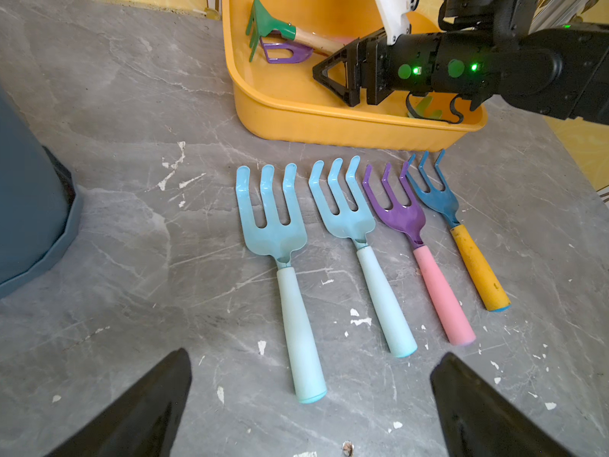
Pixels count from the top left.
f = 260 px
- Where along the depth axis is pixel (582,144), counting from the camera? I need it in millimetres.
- Maybe 553 millimetres.
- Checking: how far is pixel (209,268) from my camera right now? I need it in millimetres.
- I'd say 237 millimetres.
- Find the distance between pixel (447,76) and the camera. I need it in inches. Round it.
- 10 inches from the camera.
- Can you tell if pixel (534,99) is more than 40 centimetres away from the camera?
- nope
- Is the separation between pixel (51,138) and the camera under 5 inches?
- nope
